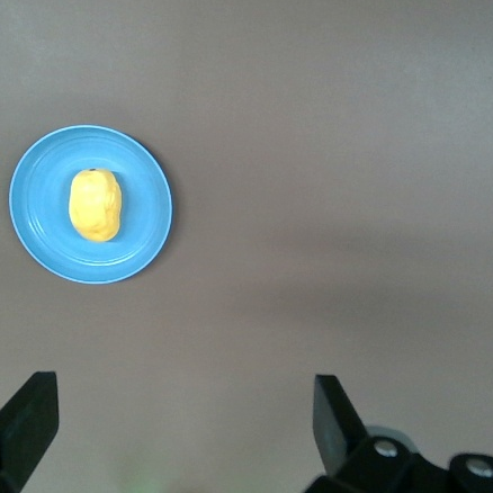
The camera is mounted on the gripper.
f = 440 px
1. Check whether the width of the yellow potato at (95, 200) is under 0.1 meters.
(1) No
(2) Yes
2
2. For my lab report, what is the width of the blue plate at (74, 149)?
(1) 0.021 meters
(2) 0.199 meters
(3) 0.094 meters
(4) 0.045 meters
2
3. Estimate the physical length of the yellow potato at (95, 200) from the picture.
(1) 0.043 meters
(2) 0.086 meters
2
